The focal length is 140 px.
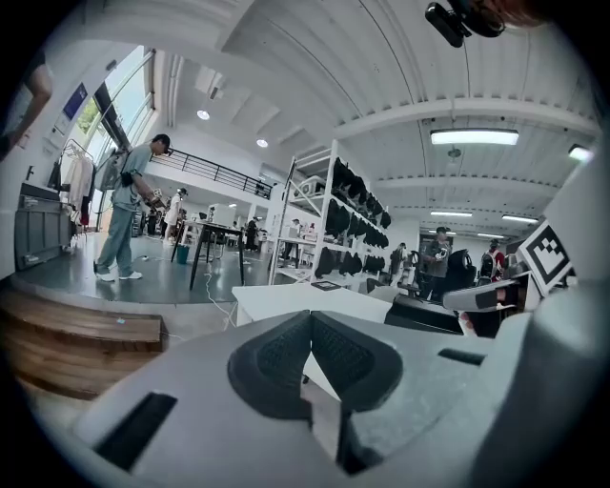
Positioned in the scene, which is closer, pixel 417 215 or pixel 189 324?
pixel 189 324

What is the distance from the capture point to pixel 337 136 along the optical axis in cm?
190.2

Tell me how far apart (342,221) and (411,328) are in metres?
0.988

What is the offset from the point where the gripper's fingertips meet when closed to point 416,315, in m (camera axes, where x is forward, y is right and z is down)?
(0.287, 0.377, 0.211)

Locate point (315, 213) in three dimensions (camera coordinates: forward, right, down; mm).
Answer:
(1908, 123, -358)

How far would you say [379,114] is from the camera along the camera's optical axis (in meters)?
1.397

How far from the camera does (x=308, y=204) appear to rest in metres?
1.537

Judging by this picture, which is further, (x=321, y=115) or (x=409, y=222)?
(x=409, y=222)

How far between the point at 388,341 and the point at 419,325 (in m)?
0.421

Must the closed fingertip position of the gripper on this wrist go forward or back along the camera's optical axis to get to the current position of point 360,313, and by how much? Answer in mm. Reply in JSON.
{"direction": "forward", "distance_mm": 385}

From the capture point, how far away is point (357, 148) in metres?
2.282

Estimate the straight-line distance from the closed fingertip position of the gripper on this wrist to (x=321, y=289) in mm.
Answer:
668

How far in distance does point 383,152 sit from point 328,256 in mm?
2381

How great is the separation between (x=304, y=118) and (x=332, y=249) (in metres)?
1.769

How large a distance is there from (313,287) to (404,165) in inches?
121.08

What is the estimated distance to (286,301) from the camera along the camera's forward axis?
51.0 centimetres

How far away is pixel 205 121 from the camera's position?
329.9cm

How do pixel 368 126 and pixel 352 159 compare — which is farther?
pixel 352 159

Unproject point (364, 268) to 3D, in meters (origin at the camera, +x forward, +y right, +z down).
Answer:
(1.868, 0.787, 0.379)

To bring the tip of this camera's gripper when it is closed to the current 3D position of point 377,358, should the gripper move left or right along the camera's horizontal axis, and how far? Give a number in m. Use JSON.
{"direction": "right", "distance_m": 0.025}

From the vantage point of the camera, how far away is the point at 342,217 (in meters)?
1.207

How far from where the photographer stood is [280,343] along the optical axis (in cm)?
6.9

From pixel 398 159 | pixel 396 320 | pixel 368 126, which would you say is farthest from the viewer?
pixel 398 159

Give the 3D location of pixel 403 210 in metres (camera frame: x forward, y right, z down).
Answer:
(4.103, 3.131, -0.985)

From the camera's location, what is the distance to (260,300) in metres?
0.474

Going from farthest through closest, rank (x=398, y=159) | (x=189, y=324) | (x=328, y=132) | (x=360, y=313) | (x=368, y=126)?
1. (x=398, y=159)
2. (x=328, y=132)
3. (x=368, y=126)
4. (x=189, y=324)
5. (x=360, y=313)

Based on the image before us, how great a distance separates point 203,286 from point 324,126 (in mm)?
2681
